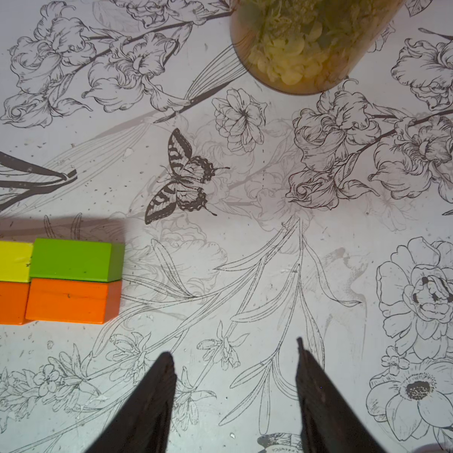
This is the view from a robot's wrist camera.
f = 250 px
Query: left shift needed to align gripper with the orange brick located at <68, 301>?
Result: Yes
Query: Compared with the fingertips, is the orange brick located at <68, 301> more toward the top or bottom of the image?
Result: Top
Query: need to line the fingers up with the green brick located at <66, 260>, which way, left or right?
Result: Left
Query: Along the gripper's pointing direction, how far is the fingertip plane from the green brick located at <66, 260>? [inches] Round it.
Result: 4 inches
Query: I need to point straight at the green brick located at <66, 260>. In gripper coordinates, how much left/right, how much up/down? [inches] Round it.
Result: Left 5 inches, down 1 inch
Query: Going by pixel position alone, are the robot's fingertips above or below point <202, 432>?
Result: Above
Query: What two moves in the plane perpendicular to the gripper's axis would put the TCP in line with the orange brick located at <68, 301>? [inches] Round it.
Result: Left 5 inches, down 2 inches
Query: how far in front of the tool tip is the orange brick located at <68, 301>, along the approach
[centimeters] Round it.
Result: 9 centimeters
